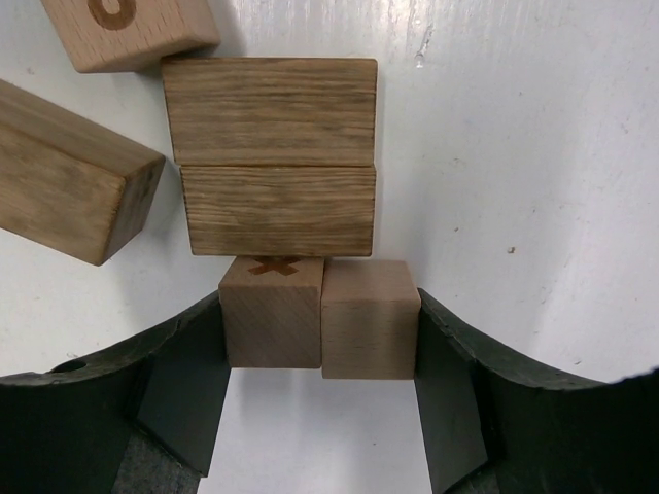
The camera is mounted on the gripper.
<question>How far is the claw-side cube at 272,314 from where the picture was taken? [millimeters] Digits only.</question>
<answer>123</answer>
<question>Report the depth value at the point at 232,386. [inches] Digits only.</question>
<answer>6.8</answer>
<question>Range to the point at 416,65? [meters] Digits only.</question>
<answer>0.122</answer>
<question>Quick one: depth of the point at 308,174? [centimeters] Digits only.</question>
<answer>12.1</answer>
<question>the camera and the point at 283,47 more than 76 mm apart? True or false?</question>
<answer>true</answer>
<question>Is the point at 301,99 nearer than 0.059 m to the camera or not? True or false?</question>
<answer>false</answer>
